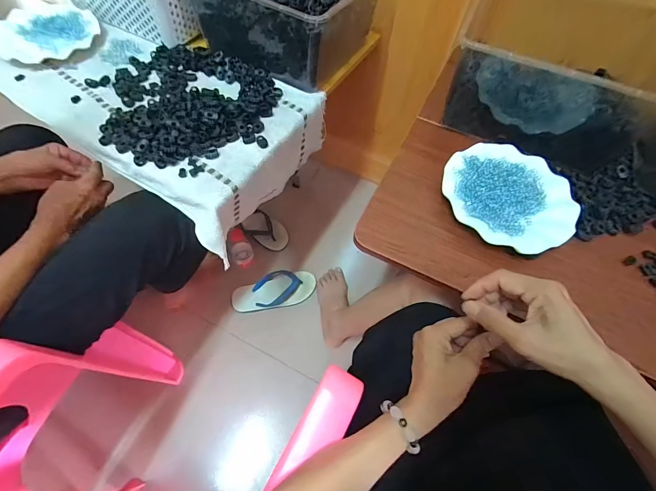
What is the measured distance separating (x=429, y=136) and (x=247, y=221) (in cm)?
59.8

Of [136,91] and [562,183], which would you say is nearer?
[562,183]

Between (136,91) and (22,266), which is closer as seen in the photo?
(22,266)

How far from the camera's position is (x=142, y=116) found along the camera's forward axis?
0.510 metres

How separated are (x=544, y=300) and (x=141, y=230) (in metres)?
0.521

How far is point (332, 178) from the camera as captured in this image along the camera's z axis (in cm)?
112.4

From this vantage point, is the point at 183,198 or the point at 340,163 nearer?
the point at 183,198

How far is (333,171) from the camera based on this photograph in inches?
43.61

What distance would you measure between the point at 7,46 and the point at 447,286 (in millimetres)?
835

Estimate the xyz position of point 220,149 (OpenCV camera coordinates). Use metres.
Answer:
(-0.170, -0.152, 0.508)

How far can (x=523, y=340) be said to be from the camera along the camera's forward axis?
0.956 feet

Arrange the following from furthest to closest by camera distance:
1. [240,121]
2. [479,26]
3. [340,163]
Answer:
1. [340,163]
2. [479,26]
3. [240,121]

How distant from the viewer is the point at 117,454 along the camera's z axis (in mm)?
706

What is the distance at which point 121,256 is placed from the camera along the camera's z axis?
0.481m

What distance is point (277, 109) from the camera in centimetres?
56.8

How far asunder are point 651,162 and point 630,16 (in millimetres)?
283

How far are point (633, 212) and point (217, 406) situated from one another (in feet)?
2.950

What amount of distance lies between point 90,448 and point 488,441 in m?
0.815

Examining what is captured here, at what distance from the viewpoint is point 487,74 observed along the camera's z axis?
18.42 inches

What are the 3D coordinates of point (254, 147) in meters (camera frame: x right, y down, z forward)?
(-0.120, -0.160, 0.521)

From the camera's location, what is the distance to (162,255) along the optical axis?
514 millimetres

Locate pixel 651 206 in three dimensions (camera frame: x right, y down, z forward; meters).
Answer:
(0.465, -0.057, 0.460)

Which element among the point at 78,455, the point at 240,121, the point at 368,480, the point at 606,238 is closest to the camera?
the point at 368,480
